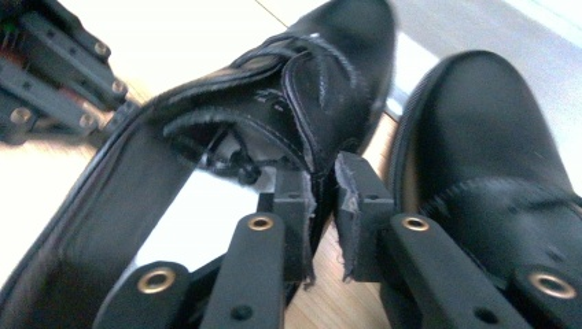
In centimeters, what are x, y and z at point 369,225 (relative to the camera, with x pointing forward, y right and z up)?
(8.0, 2.1, -1.6)

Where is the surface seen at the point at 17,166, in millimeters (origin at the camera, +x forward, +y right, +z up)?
(181, -167, -1)

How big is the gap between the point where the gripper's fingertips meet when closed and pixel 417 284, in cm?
6.0

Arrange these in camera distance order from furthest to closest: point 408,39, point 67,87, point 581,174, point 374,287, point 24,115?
point 408,39, point 581,174, point 374,287, point 67,87, point 24,115

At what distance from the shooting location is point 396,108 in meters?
0.231

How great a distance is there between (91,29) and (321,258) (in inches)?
9.81

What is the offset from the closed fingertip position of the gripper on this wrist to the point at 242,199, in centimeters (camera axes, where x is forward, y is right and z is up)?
(7.6, -3.9, -1.6)

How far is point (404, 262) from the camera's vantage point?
0.206 feet

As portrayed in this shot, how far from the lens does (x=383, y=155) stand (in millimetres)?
214

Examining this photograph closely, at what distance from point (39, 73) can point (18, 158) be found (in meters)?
0.074

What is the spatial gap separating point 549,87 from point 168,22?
1.084 ft

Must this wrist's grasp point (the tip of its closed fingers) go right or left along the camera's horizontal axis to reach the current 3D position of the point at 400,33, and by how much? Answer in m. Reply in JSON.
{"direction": "right", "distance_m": 0.090}

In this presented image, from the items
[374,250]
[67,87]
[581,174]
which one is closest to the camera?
[374,250]

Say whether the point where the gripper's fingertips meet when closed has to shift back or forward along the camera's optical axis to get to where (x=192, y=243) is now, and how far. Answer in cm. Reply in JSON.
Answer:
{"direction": "forward", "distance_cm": 6.2}

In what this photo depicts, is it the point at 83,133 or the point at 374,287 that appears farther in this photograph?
the point at 374,287

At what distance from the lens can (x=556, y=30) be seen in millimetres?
290

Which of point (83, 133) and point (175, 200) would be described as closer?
point (83, 133)

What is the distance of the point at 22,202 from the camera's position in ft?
0.568

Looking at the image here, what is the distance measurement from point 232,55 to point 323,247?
0.540 feet

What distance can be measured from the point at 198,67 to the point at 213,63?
0.040 ft

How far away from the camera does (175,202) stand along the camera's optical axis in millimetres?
183

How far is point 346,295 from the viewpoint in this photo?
0.170 metres

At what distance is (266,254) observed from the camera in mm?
61

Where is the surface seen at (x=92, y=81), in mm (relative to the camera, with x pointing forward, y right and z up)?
(148, -99, 41)

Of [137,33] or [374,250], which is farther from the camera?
[137,33]

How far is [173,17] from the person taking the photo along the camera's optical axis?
0.828 feet

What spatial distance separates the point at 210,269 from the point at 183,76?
0.645ft
